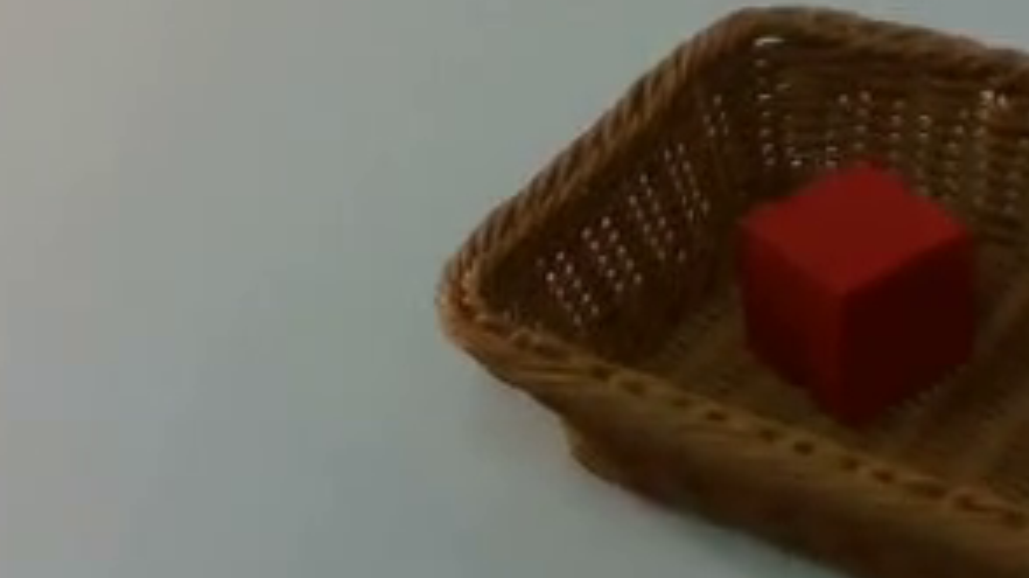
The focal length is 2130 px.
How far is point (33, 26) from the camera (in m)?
0.853
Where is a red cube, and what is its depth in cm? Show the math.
Location: (855, 264)
Edges: (750, 341), (971, 242)
Apparent size = √((971 - 750)² + (341 - 242)²) = 242 px
Physical size ≈ 7.4 cm
Depth = focal length × physical size / apparent size = 2130 × 7.4 / 242 = 65.1 cm
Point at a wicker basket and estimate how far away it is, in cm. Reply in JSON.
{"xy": [995, 502], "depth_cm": 52.5}
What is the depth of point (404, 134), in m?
0.778
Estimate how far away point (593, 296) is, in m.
0.653
